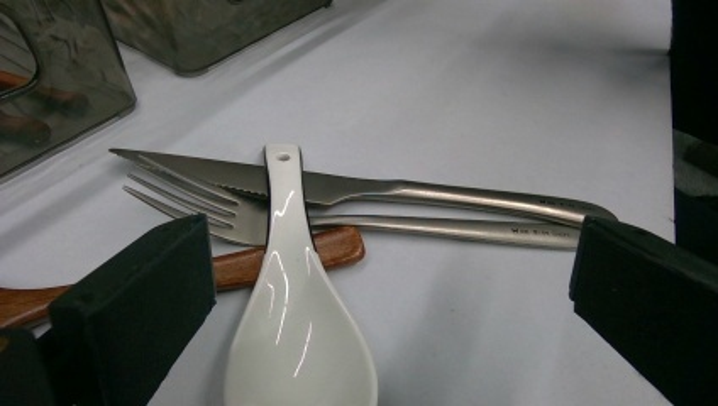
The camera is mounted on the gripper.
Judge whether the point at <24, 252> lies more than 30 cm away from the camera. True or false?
false
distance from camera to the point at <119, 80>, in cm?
Around 17.1 cm.
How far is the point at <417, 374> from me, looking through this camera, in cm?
Around 12.3 cm.
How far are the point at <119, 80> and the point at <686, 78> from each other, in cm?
Around 39.3 cm, point to point.
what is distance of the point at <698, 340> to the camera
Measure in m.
Maybe 0.060 m.
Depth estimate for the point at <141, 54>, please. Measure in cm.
I'd say 21.5 cm.
